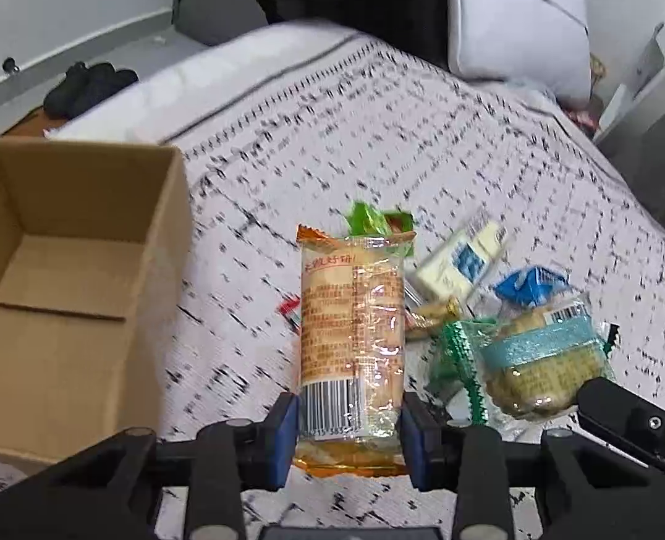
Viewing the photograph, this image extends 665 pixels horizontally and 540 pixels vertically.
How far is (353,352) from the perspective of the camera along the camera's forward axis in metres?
0.141

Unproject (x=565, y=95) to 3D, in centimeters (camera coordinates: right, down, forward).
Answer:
(40.3, -31.1, 68.9)

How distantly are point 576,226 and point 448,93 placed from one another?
0.232 meters

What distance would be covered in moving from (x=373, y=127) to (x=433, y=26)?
0.226 meters

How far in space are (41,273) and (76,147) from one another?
4.02 inches

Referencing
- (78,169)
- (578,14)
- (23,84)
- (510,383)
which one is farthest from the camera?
(23,84)

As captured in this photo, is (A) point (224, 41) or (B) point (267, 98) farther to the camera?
(A) point (224, 41)

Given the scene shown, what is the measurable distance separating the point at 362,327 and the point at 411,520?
6.75 inches

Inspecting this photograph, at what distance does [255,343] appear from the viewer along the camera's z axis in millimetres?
307

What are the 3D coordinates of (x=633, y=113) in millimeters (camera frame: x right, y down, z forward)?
(442, -239, 547)

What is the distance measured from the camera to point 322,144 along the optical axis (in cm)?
44.3

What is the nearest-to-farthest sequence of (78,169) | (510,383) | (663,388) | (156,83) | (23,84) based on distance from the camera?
(510,383), (78,169), (663,388), (156,83), (23,84)

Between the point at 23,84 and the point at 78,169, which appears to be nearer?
the point at 78,169

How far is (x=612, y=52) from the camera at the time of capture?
77.5 centimetres

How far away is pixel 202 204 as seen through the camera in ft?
1.209

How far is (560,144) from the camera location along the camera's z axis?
53.4cm

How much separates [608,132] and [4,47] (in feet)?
4.872

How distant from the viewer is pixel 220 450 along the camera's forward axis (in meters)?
0.087

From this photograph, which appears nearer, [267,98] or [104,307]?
[104,307]

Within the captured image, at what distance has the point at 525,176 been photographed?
0.498 meters

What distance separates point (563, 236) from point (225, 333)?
35.5cm

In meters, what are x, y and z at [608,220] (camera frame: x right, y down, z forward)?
(0.326, -0.063, 0.474)

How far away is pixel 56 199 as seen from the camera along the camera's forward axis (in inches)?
11.50
